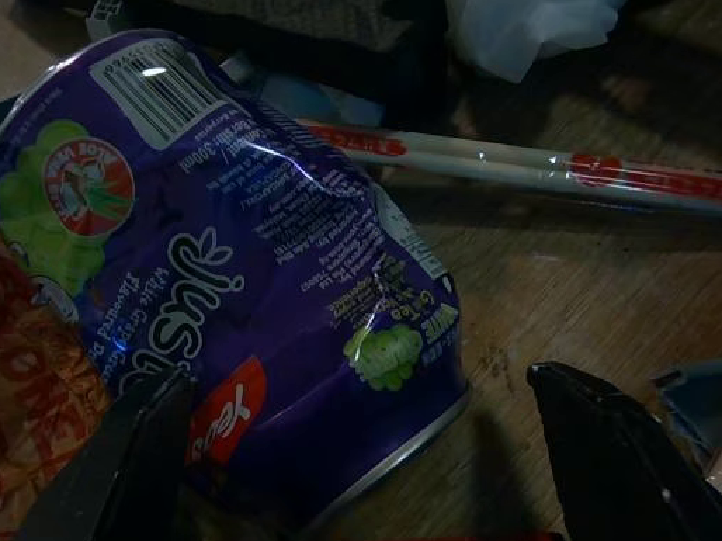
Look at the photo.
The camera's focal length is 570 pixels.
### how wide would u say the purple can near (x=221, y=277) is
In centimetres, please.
I'd say 6.6 cm.

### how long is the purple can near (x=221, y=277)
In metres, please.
That's around 0.105 m.

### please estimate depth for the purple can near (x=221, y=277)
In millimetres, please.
109 mm or so.

